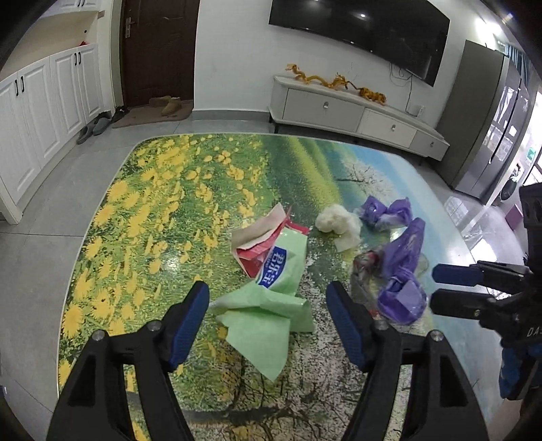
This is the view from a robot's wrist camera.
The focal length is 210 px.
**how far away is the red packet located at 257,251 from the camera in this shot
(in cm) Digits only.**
16.2

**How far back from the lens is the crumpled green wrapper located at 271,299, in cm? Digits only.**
12.8

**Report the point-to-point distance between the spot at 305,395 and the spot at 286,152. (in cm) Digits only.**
31.9

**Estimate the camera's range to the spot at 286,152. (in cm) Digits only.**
31.9

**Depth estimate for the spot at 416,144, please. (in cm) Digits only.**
142.7

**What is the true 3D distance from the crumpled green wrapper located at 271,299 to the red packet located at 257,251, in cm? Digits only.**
4.4

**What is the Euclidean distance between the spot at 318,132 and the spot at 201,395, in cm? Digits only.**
169.6

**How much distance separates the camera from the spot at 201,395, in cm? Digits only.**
10.6

